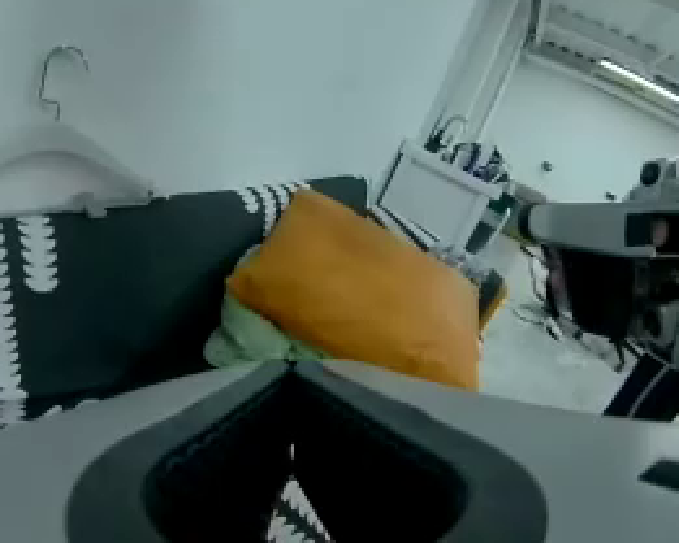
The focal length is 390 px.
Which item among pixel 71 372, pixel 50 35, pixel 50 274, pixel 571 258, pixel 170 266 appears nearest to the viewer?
pixel 571 258

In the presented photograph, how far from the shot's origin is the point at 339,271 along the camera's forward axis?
0.744m

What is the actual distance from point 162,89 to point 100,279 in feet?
0.976

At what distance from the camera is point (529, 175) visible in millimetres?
4777

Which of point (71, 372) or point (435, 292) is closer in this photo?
point (71, 372)

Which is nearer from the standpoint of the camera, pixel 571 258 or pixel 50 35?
pixel 571 258

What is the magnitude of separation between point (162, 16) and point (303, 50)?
1.237 feet

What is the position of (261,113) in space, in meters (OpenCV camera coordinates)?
(-0.155, -0.318, 0.735)

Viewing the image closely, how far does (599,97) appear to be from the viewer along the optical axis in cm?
427.4

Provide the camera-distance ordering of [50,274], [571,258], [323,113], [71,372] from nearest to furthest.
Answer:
[571,258], [50,274], [71,372], [323,113]

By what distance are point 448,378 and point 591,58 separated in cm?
516.3

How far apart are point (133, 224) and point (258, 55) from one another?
379mm

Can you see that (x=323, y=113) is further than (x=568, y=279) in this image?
Yes

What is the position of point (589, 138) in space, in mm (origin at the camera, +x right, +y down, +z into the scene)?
(3208, -1514, 4436)

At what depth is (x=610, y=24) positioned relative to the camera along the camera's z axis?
3.203 meters

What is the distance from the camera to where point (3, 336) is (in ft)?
1.297

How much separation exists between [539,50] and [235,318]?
5.224 m

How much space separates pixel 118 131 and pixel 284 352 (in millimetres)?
512

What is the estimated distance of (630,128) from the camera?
4.252 m

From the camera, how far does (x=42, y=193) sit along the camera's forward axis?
416mm

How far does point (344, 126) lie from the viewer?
43.47 inches

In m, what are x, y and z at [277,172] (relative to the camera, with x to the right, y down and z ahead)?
(-0.149, -0.236, 0.914)

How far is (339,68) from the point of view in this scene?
2.968 ft
